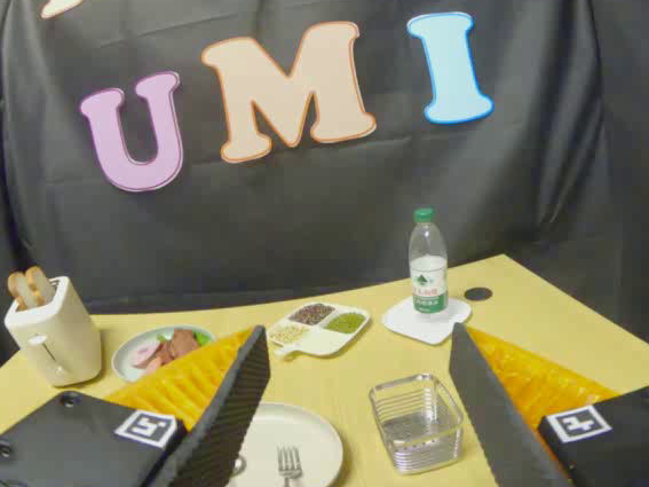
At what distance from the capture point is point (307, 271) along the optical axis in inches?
36.82

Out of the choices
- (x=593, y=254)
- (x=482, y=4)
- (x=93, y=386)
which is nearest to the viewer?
(x=93, y=386)

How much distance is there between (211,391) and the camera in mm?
102

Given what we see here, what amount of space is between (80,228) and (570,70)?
1393mm

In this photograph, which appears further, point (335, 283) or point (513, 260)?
point (335, 283)

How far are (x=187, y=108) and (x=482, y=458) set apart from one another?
92.8 centimetres

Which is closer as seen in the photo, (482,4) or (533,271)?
(482,4)

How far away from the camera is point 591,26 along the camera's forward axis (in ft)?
2.02

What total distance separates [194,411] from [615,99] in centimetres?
105.1

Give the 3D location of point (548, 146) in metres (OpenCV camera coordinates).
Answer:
(0.550, -0.260, 0.774)

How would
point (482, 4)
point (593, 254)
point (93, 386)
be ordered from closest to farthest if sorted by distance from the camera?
1. point (93, 386)
2. point (482, 4)
3. point (593, 254)

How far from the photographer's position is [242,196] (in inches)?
34.13

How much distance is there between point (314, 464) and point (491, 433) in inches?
14.31

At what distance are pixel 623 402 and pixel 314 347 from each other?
0.59 metres

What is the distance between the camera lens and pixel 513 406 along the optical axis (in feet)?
0.27

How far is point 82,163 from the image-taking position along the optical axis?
83.7 centimetres

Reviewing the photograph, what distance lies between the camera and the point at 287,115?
0.79m

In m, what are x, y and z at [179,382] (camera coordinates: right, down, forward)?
(-0.046, 0.051, 0.104)

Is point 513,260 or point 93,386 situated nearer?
point 93,386

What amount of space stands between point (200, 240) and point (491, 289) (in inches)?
27.08

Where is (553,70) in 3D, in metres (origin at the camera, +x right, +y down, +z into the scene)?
(0.548, -0.462, 0.686)

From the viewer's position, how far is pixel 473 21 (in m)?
0.69

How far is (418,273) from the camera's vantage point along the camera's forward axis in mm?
613
